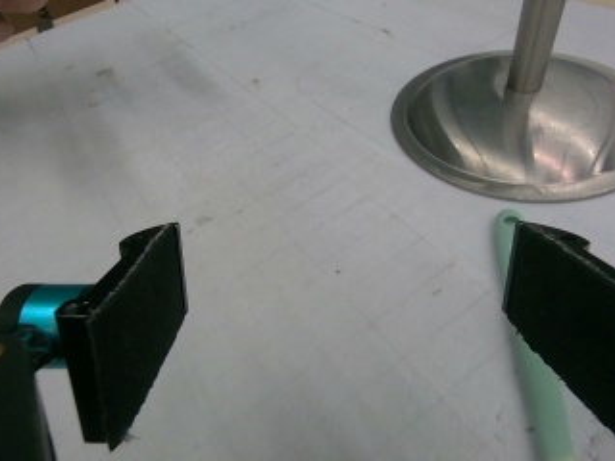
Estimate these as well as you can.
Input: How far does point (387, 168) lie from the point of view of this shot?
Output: 237mm.
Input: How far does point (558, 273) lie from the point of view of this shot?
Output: 84mm.
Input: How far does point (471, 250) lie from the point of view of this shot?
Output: 191mm.
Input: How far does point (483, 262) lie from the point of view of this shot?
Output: 185mm.
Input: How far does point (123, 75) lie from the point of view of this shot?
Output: 369mm.
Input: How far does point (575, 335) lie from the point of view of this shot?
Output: 80mm.
